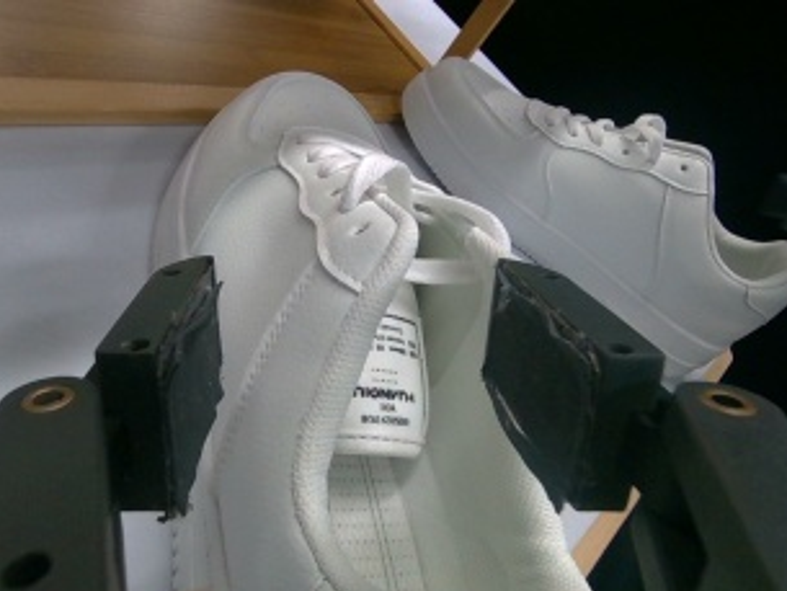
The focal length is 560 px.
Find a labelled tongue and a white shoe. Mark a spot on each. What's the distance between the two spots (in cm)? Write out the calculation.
Labelled tongue: pixel (383, 432), depth ≈ 16.9 cm
White shoe: pixel (599, 189), depth ≈ 33.9 cm
Difference in the image plane ≈ 18.7 cm
Depth difference = 33.9 − 16.9 = 17.0 cm
Total distance = √(difference in the image plane² + depth difference²) = √(18.7² + 17.0²) = 25.3 cm
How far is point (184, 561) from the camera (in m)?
0.162
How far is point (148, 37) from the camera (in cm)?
31.4
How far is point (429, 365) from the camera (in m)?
0.198
